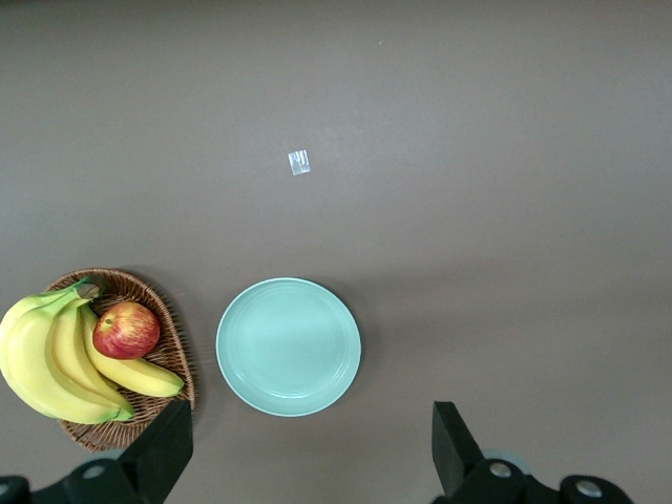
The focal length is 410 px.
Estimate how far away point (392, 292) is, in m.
0.57
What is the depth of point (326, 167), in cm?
54.7
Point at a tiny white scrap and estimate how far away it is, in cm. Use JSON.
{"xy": [299, 163], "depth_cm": 54.7}
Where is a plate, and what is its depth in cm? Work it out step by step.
Pixel: (289, 347)
Opposite edges: (237, 296), (339, 398)
Size in the image = sqrt((339 - 237)^2 + (398 - 296)^2) = 144 px
Actual size: about 20.0 cm
Depth = focal length * actual size / size in the image = 410 * 20.0 / 144 = 56.9 cm
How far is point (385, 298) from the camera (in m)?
0.57
